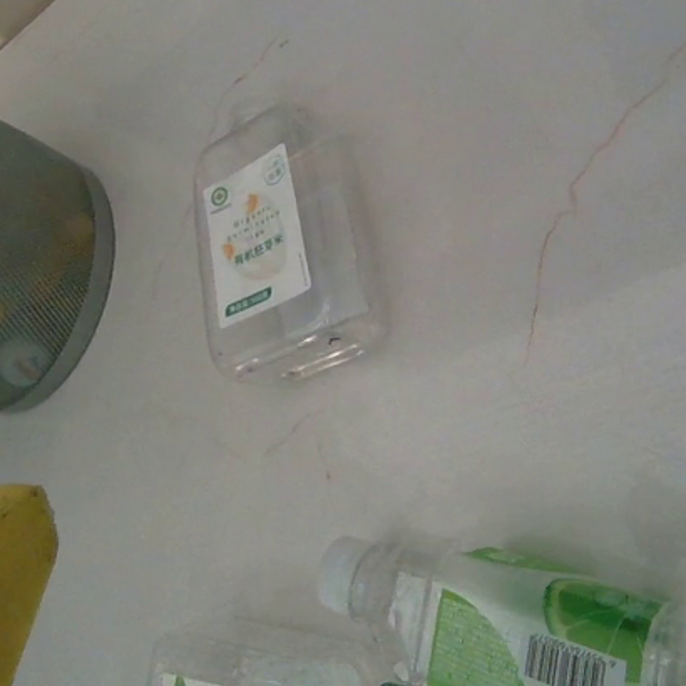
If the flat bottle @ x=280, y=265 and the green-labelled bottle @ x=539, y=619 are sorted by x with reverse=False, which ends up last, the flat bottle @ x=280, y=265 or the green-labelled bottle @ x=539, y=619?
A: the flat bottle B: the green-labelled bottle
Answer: B
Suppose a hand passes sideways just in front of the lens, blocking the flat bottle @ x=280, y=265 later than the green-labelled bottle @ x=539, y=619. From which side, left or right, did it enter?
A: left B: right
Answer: B
